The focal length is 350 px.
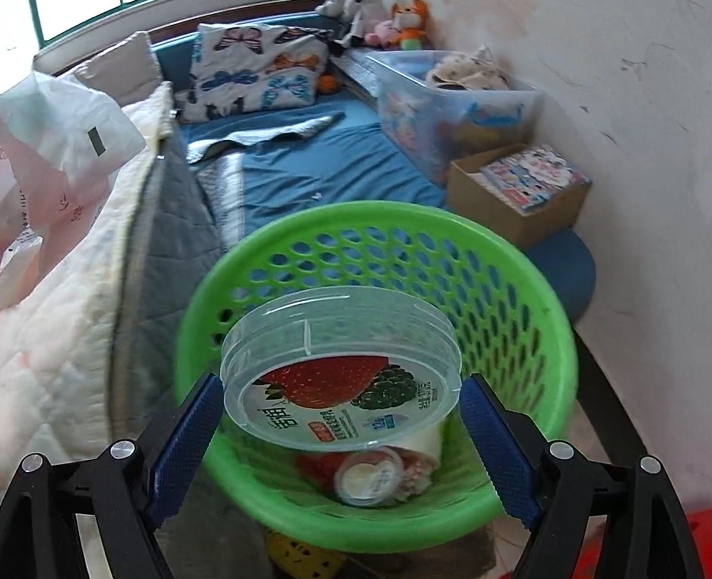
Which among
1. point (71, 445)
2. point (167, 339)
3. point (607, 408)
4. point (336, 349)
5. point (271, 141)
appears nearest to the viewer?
point (336, 349)

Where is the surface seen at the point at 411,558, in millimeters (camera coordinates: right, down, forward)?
(65, 299, 302)

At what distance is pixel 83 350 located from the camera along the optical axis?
16.6 centimetres

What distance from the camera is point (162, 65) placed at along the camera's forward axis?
113.2 cm

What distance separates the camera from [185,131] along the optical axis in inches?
45.77

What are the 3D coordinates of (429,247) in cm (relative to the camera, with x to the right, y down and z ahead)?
(6.7, -3.8, 31.0)

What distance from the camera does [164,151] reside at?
358mm

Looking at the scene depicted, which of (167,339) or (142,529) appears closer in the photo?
(142,529)

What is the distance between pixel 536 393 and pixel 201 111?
1.476 meters

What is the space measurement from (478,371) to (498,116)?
602 mm

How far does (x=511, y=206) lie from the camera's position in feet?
1.901

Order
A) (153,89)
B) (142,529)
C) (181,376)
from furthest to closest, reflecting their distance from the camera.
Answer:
(153,89)
(181,376)
(142,529)

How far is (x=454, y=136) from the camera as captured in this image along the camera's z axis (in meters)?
0.696

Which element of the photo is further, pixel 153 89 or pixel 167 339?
pixel 153 89

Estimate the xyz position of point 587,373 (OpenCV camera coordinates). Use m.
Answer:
(0.600, 0.218, 0.746)

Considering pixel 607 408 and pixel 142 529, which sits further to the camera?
pixel 607 408

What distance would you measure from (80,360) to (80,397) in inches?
1.07

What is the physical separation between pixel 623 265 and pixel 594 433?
45.9 cm

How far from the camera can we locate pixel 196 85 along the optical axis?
3.888 feet

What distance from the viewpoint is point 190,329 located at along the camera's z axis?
22.0 centimetres

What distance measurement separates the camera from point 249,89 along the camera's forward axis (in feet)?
3.860

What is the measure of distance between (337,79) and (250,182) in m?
0.794

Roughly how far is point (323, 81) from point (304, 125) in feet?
1.453
